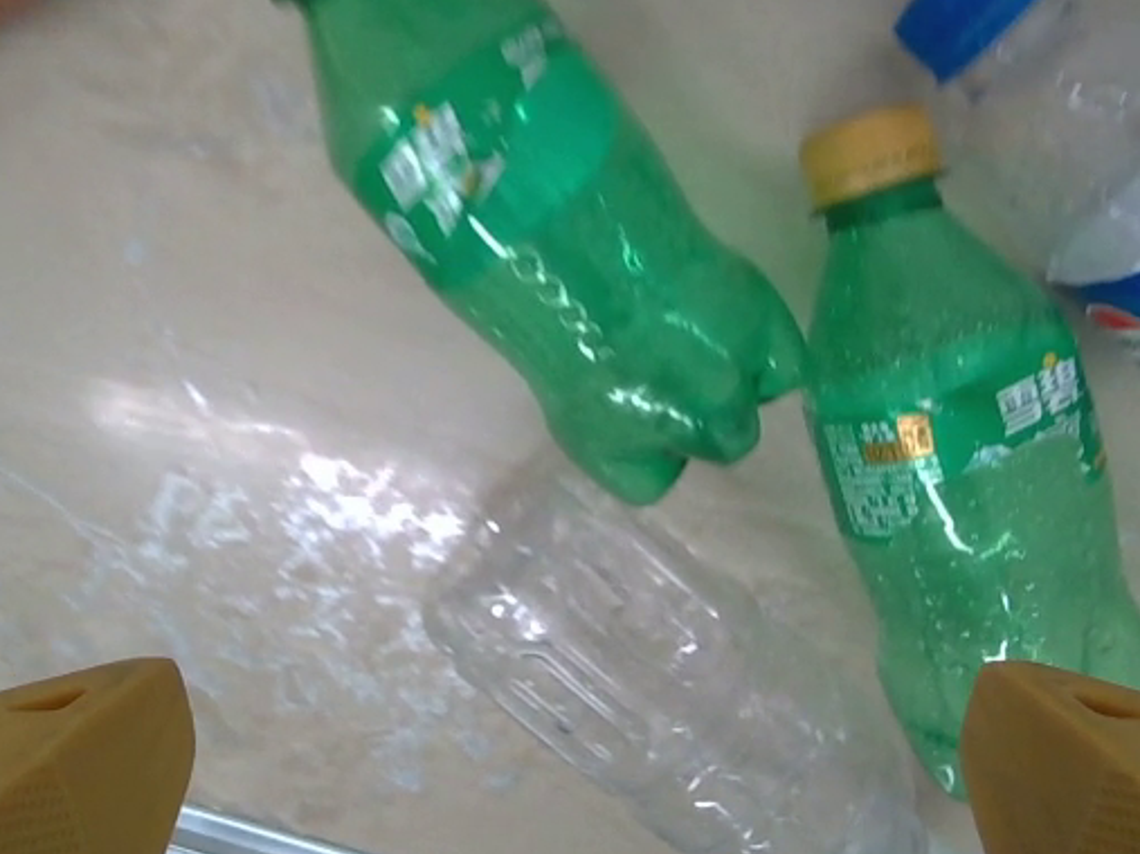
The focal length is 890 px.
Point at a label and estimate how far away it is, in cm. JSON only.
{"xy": [884, 457], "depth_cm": 19.1}
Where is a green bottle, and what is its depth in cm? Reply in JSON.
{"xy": [950, 405], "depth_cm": 18.4}
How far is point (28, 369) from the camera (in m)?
0.260
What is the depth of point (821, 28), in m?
0.218
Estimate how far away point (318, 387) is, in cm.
25.3
